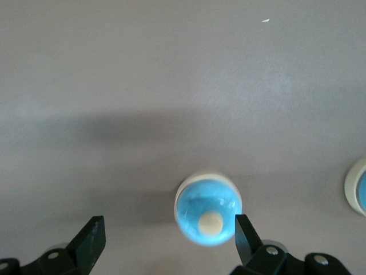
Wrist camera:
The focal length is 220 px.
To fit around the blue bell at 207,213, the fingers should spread 6.0 cm.
